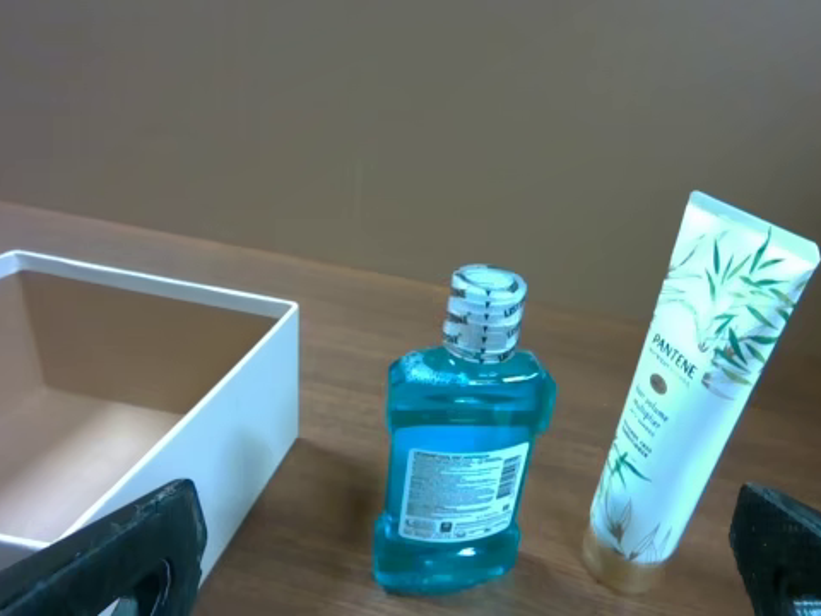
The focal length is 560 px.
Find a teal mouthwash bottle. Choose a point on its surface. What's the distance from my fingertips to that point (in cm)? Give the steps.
Where the fingertips would meet: at (480, 510), depth ≈ 9.5 cm
Teal mouthwash bottle: at (471, 385), depth ≈ 23.2 cm
Ahead = object depth - fingertip depth = 23.2 - 9.5 = 13.7 cm
Right of the fingertips ≈ -0.4 cm
Down from the fingertips ≈ -0.2 cm
Straight-line distance = sqrt(ahead^2 + right^2 + down^2) = sqrt(13.7^2 + (-0.4)^2 + (-0.2)^2) = 13.7 cm
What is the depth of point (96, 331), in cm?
35.3
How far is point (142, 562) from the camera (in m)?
0.077
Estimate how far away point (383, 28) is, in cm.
53.0
